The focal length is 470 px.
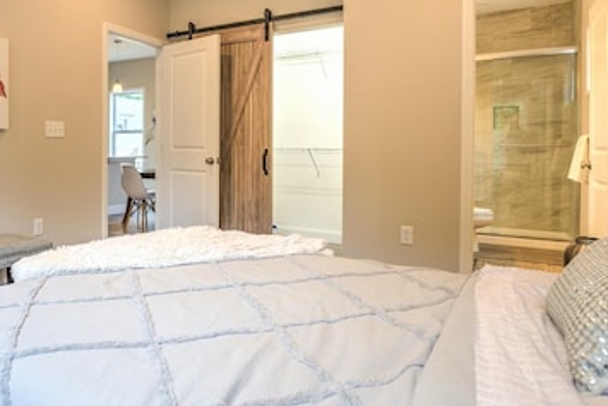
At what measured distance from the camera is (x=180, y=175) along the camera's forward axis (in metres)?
4.34

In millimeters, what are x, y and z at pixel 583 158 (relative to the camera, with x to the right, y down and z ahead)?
(2516, -441, 4865)

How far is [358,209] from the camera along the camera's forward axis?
3520mm

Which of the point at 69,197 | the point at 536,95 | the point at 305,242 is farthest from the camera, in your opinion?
the point at 536,95

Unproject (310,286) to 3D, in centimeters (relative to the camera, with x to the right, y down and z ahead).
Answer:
(1, 26, 151)

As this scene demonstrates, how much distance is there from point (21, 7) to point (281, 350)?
324 cm

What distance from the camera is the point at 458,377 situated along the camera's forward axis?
932 mm

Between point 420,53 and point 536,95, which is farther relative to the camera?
point 536,95

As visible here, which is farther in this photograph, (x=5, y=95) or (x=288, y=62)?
(x=288, y=62)

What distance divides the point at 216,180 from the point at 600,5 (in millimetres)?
3219

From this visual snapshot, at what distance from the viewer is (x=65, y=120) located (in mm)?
3378

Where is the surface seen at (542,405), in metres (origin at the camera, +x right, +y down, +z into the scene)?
(0.38, 0.33, 0.88)

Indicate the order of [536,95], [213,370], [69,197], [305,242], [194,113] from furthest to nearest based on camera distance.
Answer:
[536,95] → [194,113] → [69,197] → [305,242] → [213,370]

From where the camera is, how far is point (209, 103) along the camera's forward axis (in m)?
4.10

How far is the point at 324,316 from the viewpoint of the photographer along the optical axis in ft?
4.15

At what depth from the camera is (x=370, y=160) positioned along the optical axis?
3461 mm

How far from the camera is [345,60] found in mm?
3465

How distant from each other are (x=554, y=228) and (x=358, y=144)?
135 inches

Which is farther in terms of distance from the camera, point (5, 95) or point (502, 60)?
point (502, 60)

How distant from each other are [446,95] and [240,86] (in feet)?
6.07

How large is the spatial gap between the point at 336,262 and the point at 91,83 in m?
2.79

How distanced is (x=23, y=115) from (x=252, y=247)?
2225mm

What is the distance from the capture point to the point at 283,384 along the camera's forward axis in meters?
0.89
